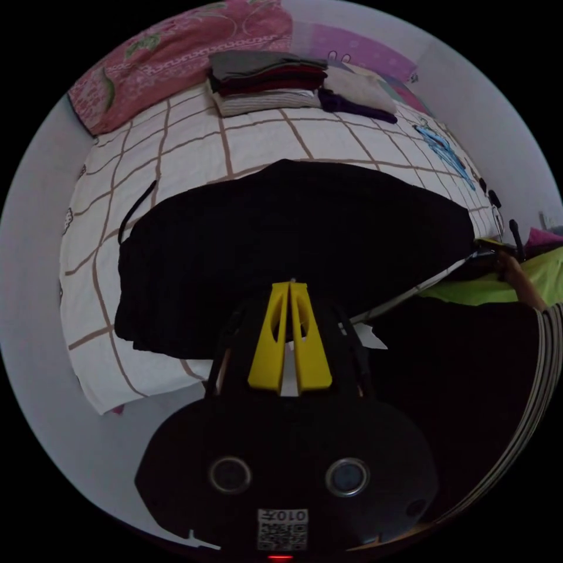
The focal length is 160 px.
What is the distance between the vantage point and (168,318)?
0.908 feet

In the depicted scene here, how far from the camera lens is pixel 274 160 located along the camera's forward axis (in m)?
0.34

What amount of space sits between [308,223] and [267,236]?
89mm

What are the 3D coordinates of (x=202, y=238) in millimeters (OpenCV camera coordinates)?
(-158, -94, 290)

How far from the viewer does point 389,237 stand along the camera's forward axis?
13.51 inches

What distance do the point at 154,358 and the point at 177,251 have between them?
0.797ft

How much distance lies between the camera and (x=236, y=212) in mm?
301

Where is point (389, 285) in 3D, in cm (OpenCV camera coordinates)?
(25.1, -0.4, 34.4)

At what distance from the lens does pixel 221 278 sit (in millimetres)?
297

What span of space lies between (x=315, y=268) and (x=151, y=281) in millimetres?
333

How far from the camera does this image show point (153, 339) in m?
0.27

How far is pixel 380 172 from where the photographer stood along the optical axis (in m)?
0.36

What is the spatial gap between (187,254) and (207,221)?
77mm

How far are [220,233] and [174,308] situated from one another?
172 millimetres

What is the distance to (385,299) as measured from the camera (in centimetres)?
34.8

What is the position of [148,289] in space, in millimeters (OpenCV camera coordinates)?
(-275, 5, 268)

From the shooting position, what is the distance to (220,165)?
0.33m

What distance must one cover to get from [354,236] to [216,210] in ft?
0.97
